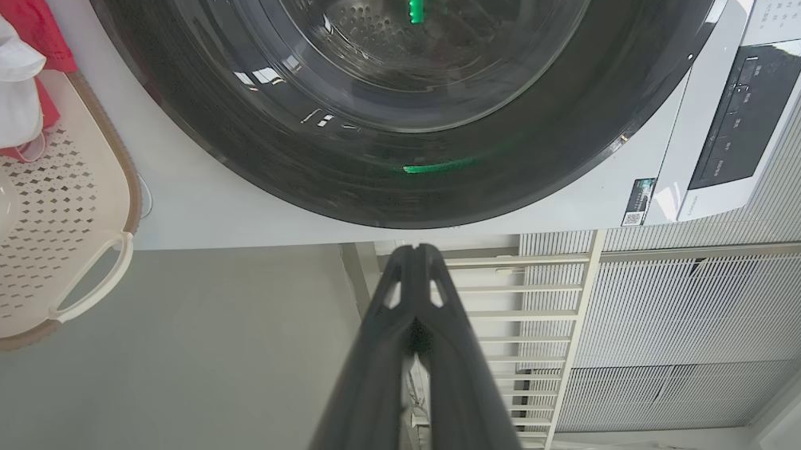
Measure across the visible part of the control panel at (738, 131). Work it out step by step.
True size ≈ 18.3 cm
Endpoints: (715, 185), (777, 43)
Size in pixels = sqrt((777 - 715)^2 + (185 - 43)^2) = 155 px
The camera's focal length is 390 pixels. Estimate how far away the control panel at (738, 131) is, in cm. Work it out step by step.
Depth = focal length * true size / size in pixels = 390 * 18.3 / 155 = 46.0 cm
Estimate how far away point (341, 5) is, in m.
0.38
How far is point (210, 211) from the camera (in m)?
0.47
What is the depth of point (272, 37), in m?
0.39
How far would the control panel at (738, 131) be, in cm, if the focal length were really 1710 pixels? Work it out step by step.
Depth = focal length * true size / size in pixels = 1710 * 18.3 / 155 = 201.9 cm
